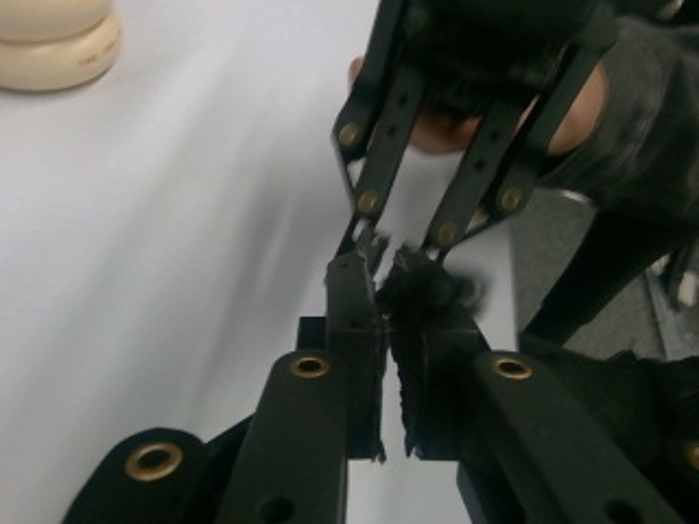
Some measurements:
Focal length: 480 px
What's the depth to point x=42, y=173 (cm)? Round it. 25 cm.
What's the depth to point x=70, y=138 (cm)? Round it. 27 cm.
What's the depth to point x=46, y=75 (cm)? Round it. 26 cm.
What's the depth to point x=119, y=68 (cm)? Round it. 31 cm.
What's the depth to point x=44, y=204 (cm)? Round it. 24 cm.
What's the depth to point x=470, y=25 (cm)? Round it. 15 cm.
